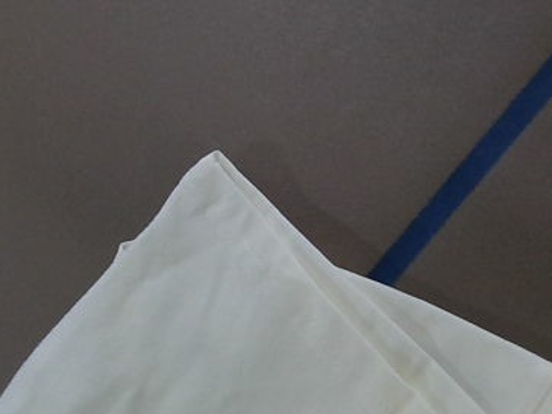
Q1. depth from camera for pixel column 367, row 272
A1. 267 mm

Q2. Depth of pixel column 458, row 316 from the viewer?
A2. 252 mm

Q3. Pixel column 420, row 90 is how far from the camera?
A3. 268 mm

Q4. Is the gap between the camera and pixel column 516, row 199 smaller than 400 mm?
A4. yes

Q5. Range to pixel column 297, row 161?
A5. 283 mm

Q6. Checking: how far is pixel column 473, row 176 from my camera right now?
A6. 257 mm

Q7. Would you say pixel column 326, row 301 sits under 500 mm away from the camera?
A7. yes

